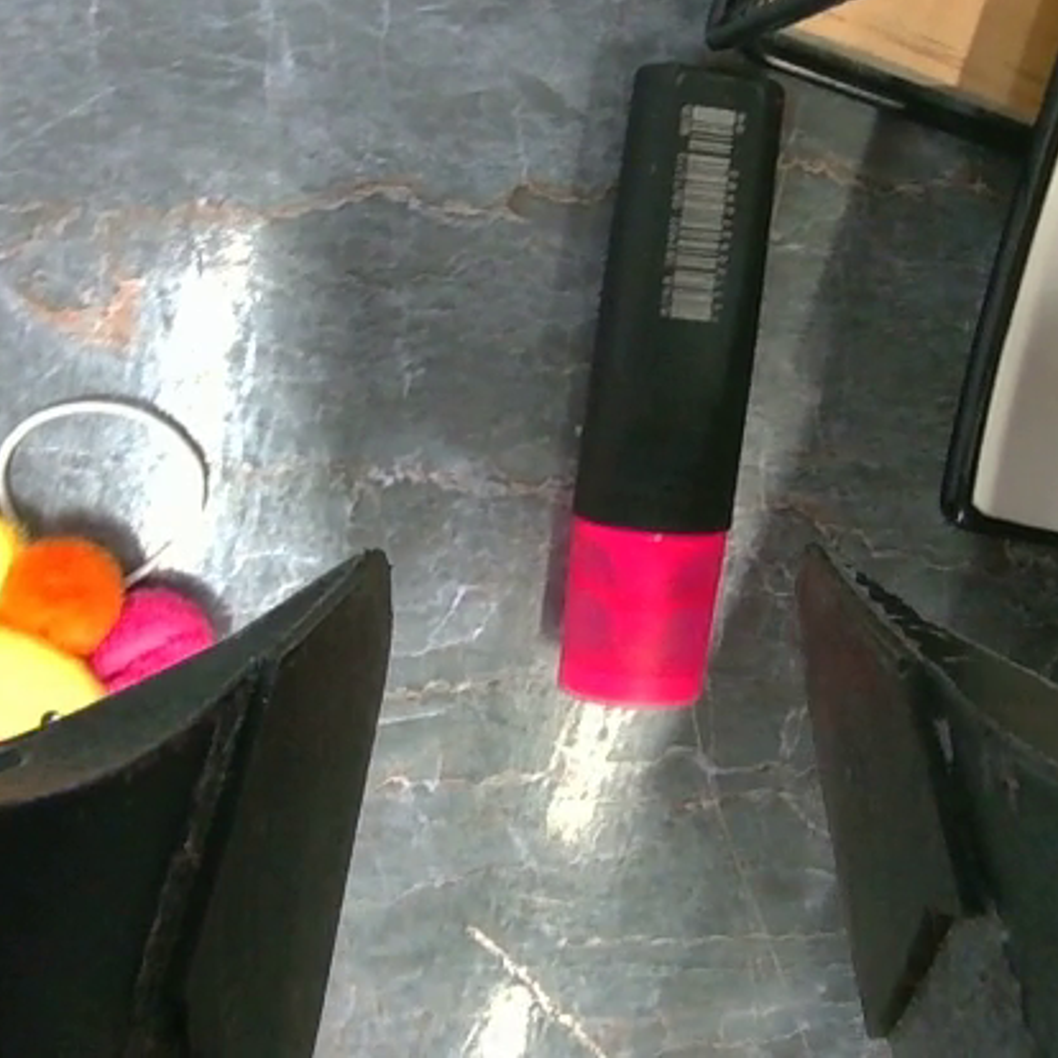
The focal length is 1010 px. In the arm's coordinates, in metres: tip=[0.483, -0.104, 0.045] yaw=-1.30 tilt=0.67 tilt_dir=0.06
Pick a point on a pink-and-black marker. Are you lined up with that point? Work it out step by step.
Pink-and-black marker: pixel (660, 443)
Spot straight below the gripper: (577, 538)
Offset right in the picture ~ 0.013 m
Offset up in the picture ~ 0.016 m
Picture right, in the arm's axes = (cos(yaw), sin(yaw)) = (cos(-1.30), sin(-1.30)) = (0.267, -0.964)
Picture up, in the arm's axes = (-sin(yaw), cos(yaw)) = (0.964, 0.267)
Move = offset right * picture right + offset up * picture up = 0.013 * (0.267, -0.964) + 0.016 * (0.964, 0.267) = (0.019, -0.008) m
Goal = tip + move = (0.483, -0.104) + (0.019, -0.008) = (0.502, -0.112) m
Length of the move = sqrt(0.019**2 + (-0.008)**2) = 0.021 m
Lined up (within 0.02 m)? 0.021 >= 0.02, so no
